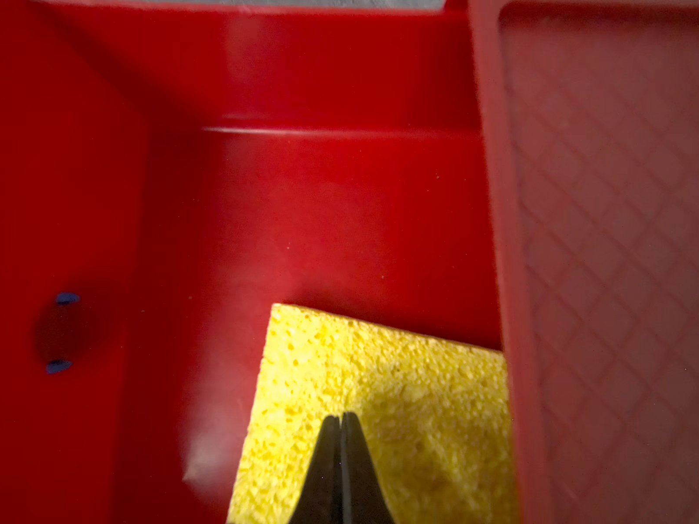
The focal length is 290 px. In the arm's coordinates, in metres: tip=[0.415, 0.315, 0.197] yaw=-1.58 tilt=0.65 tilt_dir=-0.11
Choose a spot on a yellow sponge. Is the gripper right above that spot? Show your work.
Yellow sponge: pixel (424, 388)
Spot straight below the gripper: (336, 403)
Error right in the image ≈ 0.032 m
Error up in the image ≈ 0.009 m
Image right, in the arm's axes = (cos(yaw), sin(yaw)) = (cos(-1.58), sin(-1.58)) = (-0.009, -1.000)
Image up, in the arm's axes = (-sin(yaw), cos(yaw)) = (1.000, -0.009)
Move = error right * image right + error up * image up = 0.032 * (-0.009, -1.000) + 0.009 * (1.000, -0.009) = (0.009, -0.032) m
Goal = tip + move = (0.415, 0.315) + (0.009, -0.032) = (0.424, 0.283) m
Length of the move = sqrt(0.009^2 + (-0.032)^2) = 0.033 m
Lined up (within 0.02 m)? 0.033 >= 0.02, so no
